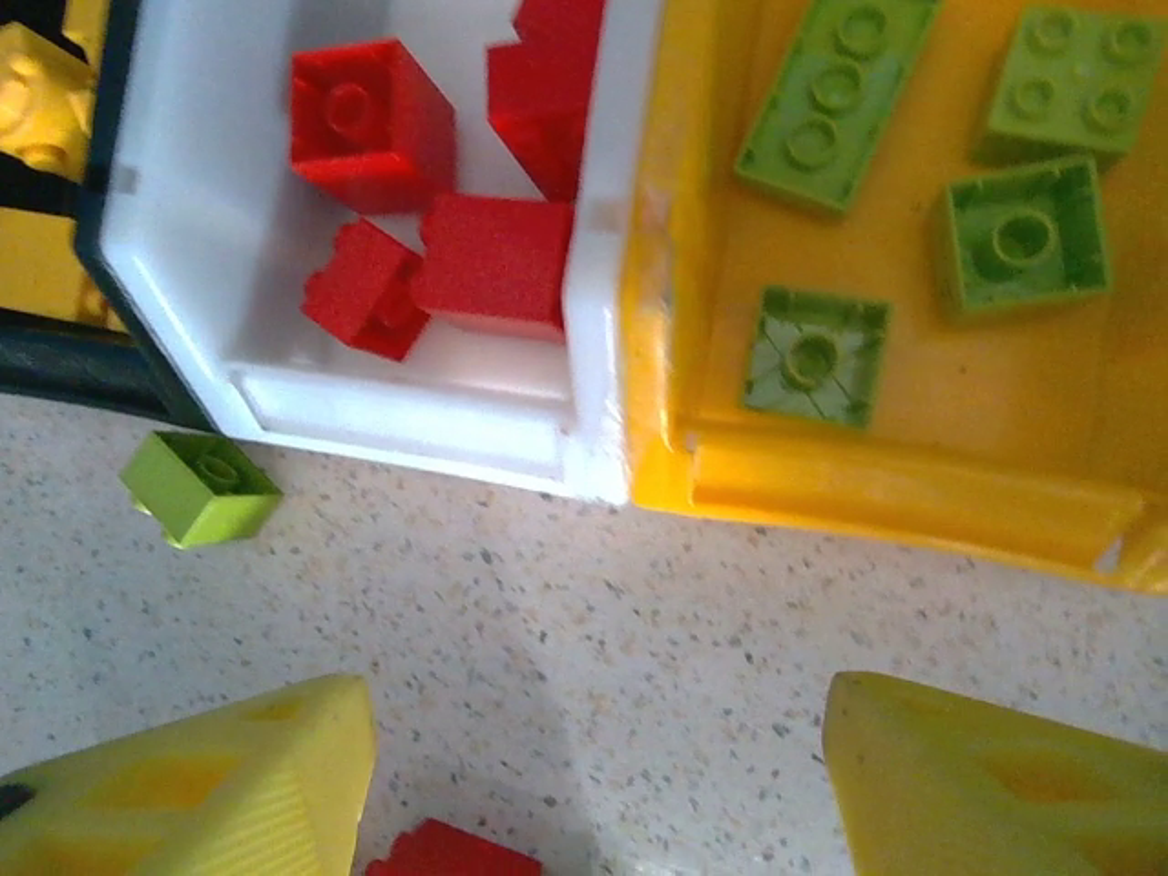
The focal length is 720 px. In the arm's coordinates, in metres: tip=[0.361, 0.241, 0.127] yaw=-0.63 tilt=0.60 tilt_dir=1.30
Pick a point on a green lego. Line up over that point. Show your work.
Green lego: at (809, 146)
Where the gripper would land: (689, 605)
Offset right in the image ≈ 0.036 m
Offset up in the image ≈ 0.123 m
Image right, in the arm's axes = (cos(yaw), sin(yaw)) = (cos(-0.63), sin(-0.63)) = (0.808, -0.589)
Image up, in the arm's axes = (-sin(yaw), cos(yaw)) = (0.589, 0.808)
Move = offset right × image right + offset up × image up = 0.036 × (0.808, -0.589) + 0.123 × (0.589, 0.808) = (0.102, 0.078) m
Goal = tip + move = (0.361, 0.241) + (0.102, 0.078) = (0.463, 0.319) m
Length of the move = √(0.102² + 0.078²) = 0.128 m
Lined up to begin with (within 0.02 m)? 0.128 ≥ 0.02, so no
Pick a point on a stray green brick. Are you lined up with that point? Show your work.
Stray green brick: at (816, 354)
Where the gripper would land: (689, 605)
Offset right in the image ≈ 0.036 m
Offset up in the image ≈ 0.065 m
Image right, in the arm's axes = (cos(yaw), sin(yaw)) = (cos(-0.63), sin(-0.63)) = (0.808, -0.589)
Image up, in the arm's axes = (-sin(yaw), cos(yaw)) = (0.589, 0.808)
Move = offset right × image right + offset up × image up = 0.036 × (0.808, -0.589) + 0.065 × (0.589, 0.808) = (0.067, 0.031) m
Goal = tip + move = (0.361, 0.241) + (0.067, 0.031) = (0.428, 0.272) m
Length of the move = √(0.067² + 0.031²) = 0.074 m
Lined up (within 0.02 m)? 0.074 ≥ 0.02, so no
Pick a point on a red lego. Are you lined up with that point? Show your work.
Red lego: at (371, 117)
Where the gripper would land: (689, 605)
Offset right in the image ≈ -0.075 m
Offset up in the image ≈ 0.131 m
Image right, in the arm's axes = (cos(yaw), sin(yaw)) = (cos(-0.63), sin(-0.63)) = (0.808, -0.589)
Image up, in the arm's axes = (-sin(yaw), cos(yaw)) = (0.589, 0.808)
Move = offset right × image right + offset up × image up = -0.075 × (0.808, -0.589) + 0.131 × (0.589, 0.808) = (0.017, 0.150) m
Goal = tip + move = (0.361, 0.241) + (0.017, 0.150) = (0.378, 0.391) m
Length of the move = √(0.017² + 0.150²) = 0.151 m
Lined up (within 0.02 m)? 0.151 ≥ 0.02, so no
